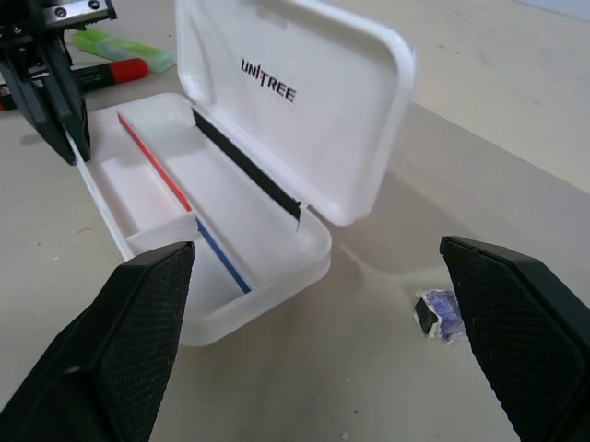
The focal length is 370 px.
(1) Where along the depth axis is the spot at pixel (64, 229), counting from the camera?
1: 31.3 in 2: 12.9 in 3: 8.3 in 4: 20.1 in
Solution: 3
(2) Which sits closer to the camera, the spot at pixel (159, 331) or the spot at pixel (329, 317), in this frame?
1: the spot at pixel (329, 317) 2: the spot at pixel (159, 331)
Solution: 2
(3) I need to know: is the spot at pixel (34, 249) over 20 in from the camera?
1: No 2: Yes
Solution: 1
(4) Need the camera-distance difference: the spot at pixel (501, 20) minus the spot at pixel (48, 290).
1: 6.7 in 2: 21.0 in 3: 3.8 in 4: 11.8 in
Solution: 4
(5) distance from camera to the spot at pixel (80, 248)?
1: 4.2 in 2: 8.0 in
Solution: 2
